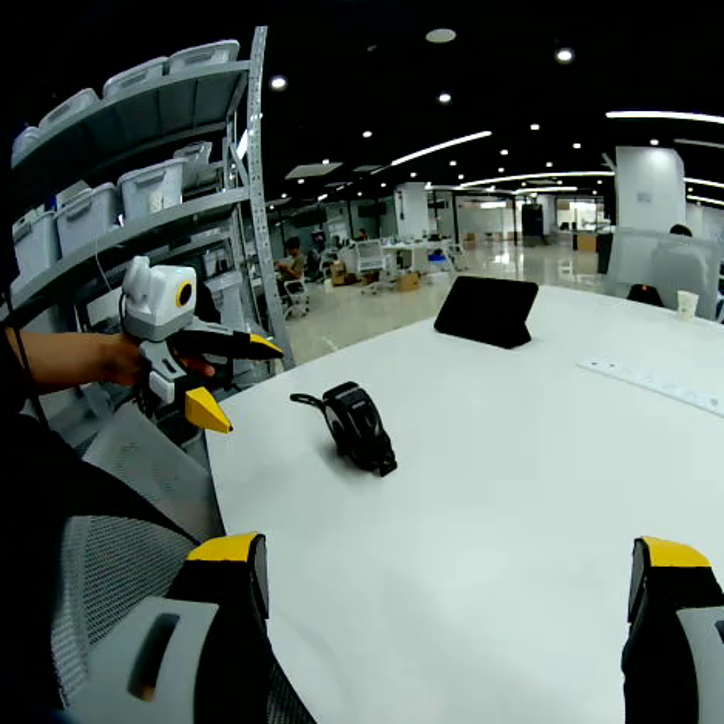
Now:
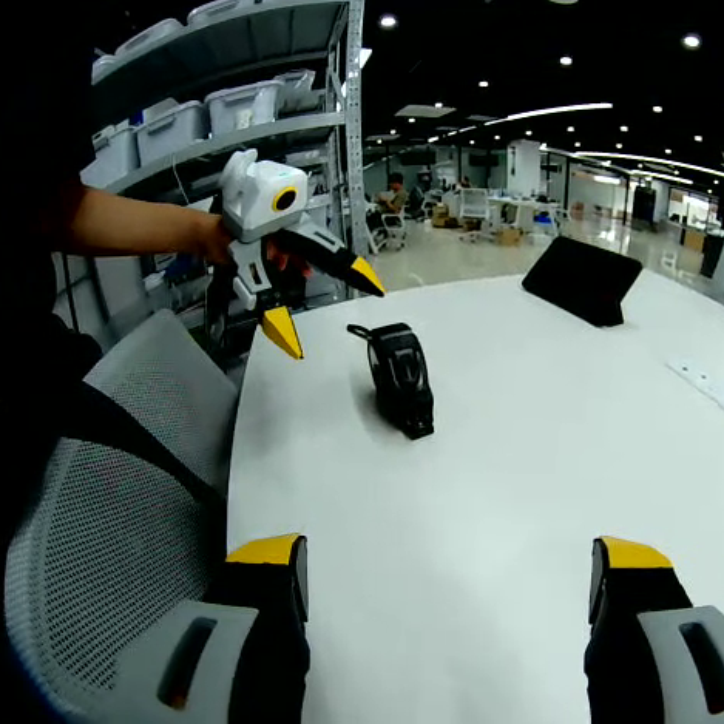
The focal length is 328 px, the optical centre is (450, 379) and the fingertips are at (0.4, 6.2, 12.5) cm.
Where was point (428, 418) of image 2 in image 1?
[390, 455]
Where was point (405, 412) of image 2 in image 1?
[369, 455]
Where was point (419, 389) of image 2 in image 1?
[376, 434]
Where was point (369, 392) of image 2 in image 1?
[330, 446]
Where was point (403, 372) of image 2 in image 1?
[363, 422]
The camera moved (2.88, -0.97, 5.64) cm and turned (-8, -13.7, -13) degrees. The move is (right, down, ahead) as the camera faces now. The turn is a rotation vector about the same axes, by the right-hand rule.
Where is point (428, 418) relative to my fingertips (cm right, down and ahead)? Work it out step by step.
Same point in image 1: (390, 455)
Lens distortion: too large to triangulate
Estimated depth: about 31.4 cm
Right of the camera = (x - centre x) * depth / focal length = (428 - 450) * 31.4 / 328 = -2.1 cm
Down from the camera = (y - centre y) * depth / focal length = (418 - 379) * 31.4 / 328 = 3.7 cm
From the fingertips = (right, down, depth) - fingertips = (-2.1, 3.7, 31.4) - (0.4, 6.2, 12.5) = (-2.5, -2.5, 18.9) cm
Would the fingertips close on that exact spot? no
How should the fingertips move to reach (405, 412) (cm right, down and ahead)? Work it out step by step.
Same point in image 1: (369, 455)
Lens distortion: too large to triangulate
Estimated depth: about 30.5 cm
Right of the camera = (x - centre x) * depth / focal length = (405 - 450) * 30.5 / 328 = -4.2 cm
Down from the camera = (y - centre y) * depth / focal length = (412 - 379) * 30.5 / 328 = 3.1 cm
From the fingertips = (right, down, depth) - fingertips = (-4.2, 3.1, 30.5) - (0.4, 6.2, 12.5) = (-4.6, -3.1, 18.0) cm
Would the fingertips close on that exact spot? no
